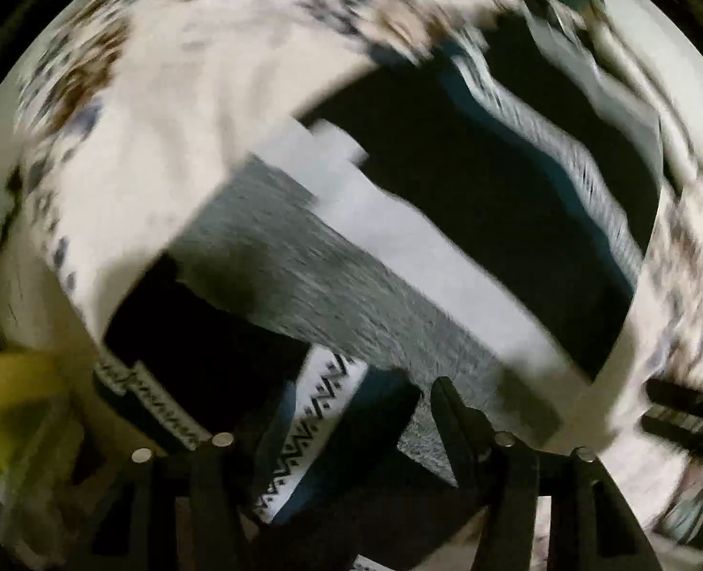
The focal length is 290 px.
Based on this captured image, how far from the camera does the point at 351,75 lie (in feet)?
0.467

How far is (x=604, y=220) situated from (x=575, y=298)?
0.072 m

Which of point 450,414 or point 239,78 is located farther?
point 239,78

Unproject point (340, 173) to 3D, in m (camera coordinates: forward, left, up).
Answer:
(0.137, 0.005, 0.056)

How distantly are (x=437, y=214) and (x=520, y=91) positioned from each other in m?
0.136

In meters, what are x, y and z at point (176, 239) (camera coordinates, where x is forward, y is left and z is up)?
(0.132, 0.091, 0.026)

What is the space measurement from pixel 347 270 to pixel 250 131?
9.4cm

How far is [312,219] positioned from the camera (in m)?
0.135

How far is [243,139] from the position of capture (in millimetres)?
136

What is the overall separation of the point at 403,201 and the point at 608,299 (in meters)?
0.159

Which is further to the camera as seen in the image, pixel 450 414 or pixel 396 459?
pixel 396 459

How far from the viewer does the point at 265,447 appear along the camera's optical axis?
7.6cm

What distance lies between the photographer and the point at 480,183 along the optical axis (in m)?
0.143

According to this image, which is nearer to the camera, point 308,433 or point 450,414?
point 450,414

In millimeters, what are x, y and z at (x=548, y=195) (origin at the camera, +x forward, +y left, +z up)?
(146, -122, 59)

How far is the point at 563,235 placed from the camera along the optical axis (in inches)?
5.69

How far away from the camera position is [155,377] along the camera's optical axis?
0.405 feet

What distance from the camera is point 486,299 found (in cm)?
13.8

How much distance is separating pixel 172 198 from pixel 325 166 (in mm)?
86

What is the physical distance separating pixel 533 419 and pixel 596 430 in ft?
0.258

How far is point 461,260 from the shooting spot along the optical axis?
13.8cm
